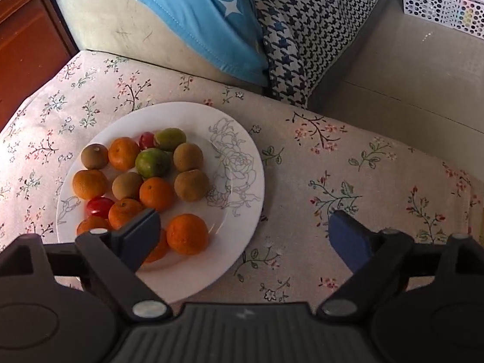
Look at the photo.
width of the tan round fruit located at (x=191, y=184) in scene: 0.030 m
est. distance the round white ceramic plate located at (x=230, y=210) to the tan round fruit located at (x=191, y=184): 0.037 m
